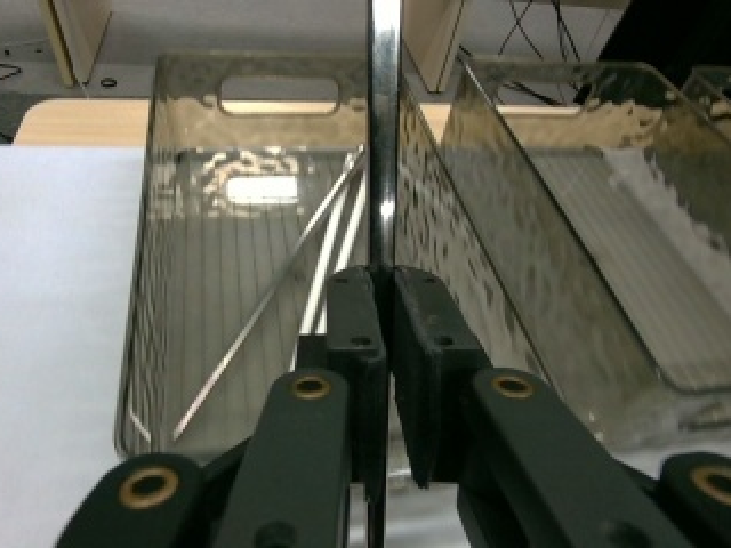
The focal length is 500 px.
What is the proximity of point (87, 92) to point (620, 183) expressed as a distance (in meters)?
1.639

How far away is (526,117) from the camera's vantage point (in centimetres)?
40.5

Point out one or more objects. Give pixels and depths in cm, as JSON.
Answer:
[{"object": "thin metal chopstick", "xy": [382, 138], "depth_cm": 10.2}]

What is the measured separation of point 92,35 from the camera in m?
1.648

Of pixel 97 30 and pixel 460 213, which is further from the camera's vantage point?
pixel 97 30

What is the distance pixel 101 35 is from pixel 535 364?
2059 mm

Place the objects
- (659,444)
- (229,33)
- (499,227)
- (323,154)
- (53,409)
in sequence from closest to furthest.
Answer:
(53,409) → (659,444) → (499,227) → (323,154) → (229,33)

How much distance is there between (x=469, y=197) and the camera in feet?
1.154

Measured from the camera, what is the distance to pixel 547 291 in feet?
0.877

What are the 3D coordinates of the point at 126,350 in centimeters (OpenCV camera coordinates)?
(-8.2, 2.6, 16.5)

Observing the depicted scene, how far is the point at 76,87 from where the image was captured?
1.536 m

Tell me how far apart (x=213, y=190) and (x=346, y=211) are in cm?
9.2

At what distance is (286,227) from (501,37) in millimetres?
2037

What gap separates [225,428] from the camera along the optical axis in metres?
0.231

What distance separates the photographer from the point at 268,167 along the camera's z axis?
1.172 ft

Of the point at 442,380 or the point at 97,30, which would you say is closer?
the point at 442,380

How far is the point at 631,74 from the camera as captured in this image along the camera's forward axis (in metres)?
0.385

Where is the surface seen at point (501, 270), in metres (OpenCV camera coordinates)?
(0.084, -0.002, 0.311)
